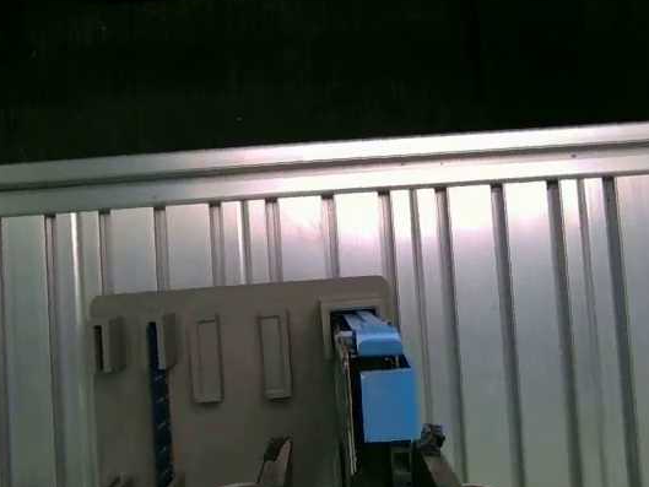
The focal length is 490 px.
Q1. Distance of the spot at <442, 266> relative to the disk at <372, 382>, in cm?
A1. Looks like 17.7 centimeters.

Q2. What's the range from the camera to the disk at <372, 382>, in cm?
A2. 17.8 centimeters from the camera.

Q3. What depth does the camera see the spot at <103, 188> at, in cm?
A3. 34.0 centimeters.

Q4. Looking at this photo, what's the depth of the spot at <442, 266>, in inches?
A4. Close to 13.3 inches.

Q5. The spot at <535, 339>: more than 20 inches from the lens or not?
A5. no

